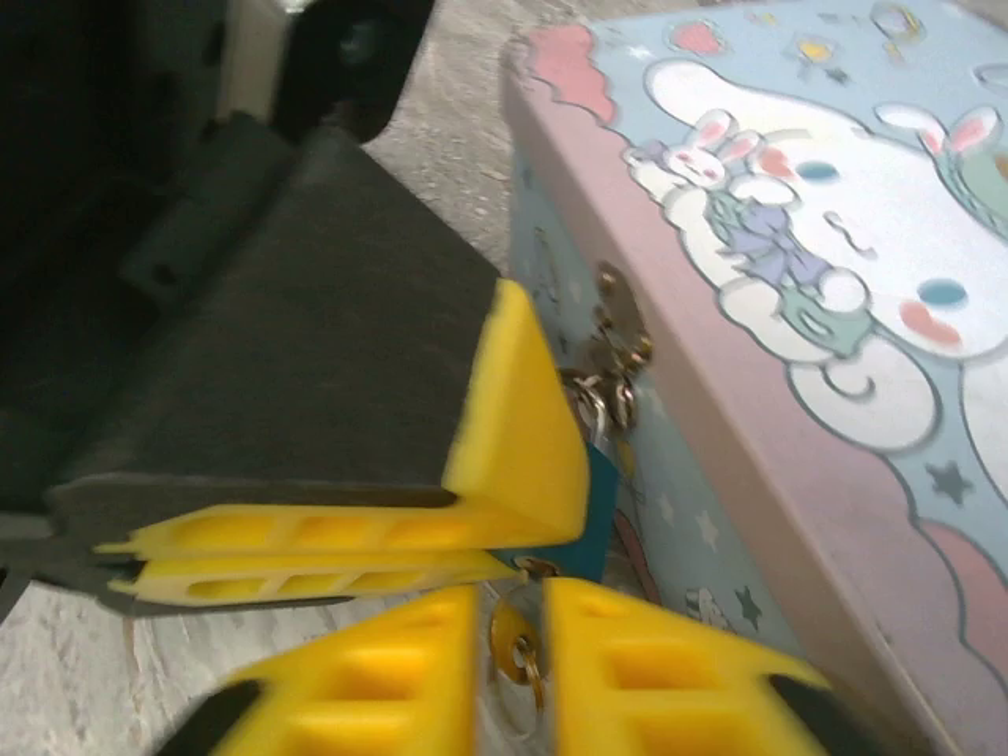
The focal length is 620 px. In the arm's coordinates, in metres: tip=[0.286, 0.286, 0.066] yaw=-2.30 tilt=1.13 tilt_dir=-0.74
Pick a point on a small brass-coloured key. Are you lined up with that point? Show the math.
Small brass-coloured key: at (507, 641)
Going straight down, the gripper lands at: (513, 611)
Error right in the image ≈ 0.000 m
Error up in the image ≈ 0.008 m (as if seen from straight overhead; perspective puts the point's pixel below the landing spot)
Image right, in the arm's axes = (cos(yaw), sin(yaw)) = (cos(-2.30), sin(-2.30)) = (-0.666, -0.746)
Image up, in the arm's axes = (-sin(yaw), cos(yaw)) = (0.746, -0.666)
Move = error right × image right + error up × image up = 0.000 × (-0.666, -0.746) + 0.008 × (0.746, -0.666) = (0.006, -0.005) m
New position = tip + move = (0.286, 0.286) + (0.006, -0.005) = (0.292, 0.281) m
Distance to move = √(0.006² + (-0.005)²) = 0.008 m
Lined up (within 0.02 m)? 0.008 < 0.02, so yes
